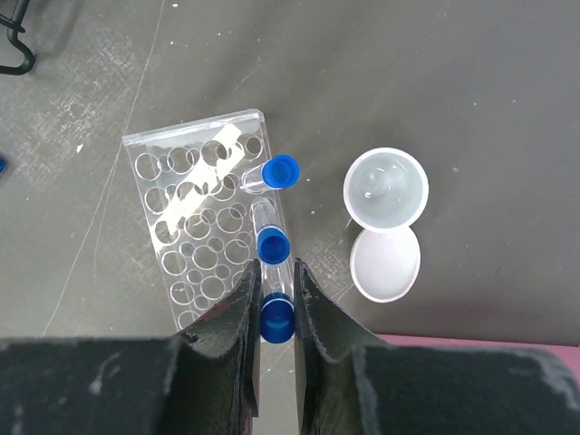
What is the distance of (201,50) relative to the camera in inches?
8.31

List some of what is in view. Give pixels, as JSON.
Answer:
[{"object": "clear tube rack", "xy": [204, 217]}, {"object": "blue-capped clear tube", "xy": [278, 318]}]

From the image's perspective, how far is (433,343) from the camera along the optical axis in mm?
239

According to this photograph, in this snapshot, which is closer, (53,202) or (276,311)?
(276,311)

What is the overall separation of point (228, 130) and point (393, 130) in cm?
10.2

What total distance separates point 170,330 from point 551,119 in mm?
283

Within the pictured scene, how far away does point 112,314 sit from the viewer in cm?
25.1

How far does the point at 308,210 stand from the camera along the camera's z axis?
229 millimetres

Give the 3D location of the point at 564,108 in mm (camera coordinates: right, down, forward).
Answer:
(165, -67, 211)

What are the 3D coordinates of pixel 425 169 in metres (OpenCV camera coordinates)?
(0.085, -0.032, 0.222)

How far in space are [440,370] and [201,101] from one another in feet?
0.707

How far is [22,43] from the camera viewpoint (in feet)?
0.663

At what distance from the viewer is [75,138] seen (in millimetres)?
225

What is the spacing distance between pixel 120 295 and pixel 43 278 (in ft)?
0.183

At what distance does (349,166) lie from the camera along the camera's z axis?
0.223 metres

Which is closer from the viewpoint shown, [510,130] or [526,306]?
[510,130]

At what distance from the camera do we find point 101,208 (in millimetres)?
234

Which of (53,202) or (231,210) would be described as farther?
(53,202)
